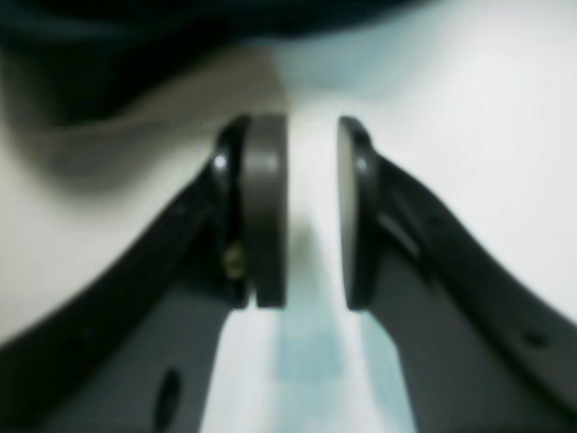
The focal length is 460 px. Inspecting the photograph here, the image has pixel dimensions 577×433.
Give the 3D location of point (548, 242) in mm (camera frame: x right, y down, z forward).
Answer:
(76, 8, 130)

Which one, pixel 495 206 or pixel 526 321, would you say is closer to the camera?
pixel 526 321

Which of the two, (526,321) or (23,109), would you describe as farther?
(23,109)

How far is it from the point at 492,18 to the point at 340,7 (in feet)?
0.15

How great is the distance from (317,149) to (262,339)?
6.1 centimetres

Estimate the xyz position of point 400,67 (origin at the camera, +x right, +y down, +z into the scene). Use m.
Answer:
(0.035, -0.047, 0.139)

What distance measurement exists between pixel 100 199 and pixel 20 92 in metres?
0.05

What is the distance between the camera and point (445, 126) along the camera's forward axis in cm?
13.6

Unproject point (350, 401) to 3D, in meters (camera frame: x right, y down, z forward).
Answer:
(0.019, 0.055, 0.139)

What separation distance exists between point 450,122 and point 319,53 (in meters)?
0.05

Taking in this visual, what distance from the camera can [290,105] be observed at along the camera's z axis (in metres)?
0.14

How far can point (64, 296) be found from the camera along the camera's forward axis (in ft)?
0.51

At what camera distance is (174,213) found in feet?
0.28

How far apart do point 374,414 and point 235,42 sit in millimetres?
121

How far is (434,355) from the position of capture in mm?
74

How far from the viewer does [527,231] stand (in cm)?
13.1

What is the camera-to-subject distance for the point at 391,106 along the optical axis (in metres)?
0.14

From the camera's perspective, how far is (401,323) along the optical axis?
0.286 feet

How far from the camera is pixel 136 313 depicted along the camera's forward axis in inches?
2.53

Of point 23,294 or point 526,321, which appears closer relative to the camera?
point 526,321

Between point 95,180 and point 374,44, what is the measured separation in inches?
4.04
